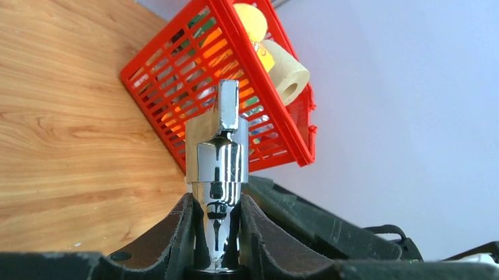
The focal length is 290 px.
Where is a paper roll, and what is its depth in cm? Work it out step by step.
Pixel: (289, 74)
Edge pixels: (271, 40), (299, 94)
Size in the image = √((299 - 271)² + (94 - 40)²) = 61 px
True size ≈ 12.9 cm
Distance from the camera = focal length · true size / size in the image = 290 · 12.9 / 61 = 61.3 cm
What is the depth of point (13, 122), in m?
0.331
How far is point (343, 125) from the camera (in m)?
0.797
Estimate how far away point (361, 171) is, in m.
0.778
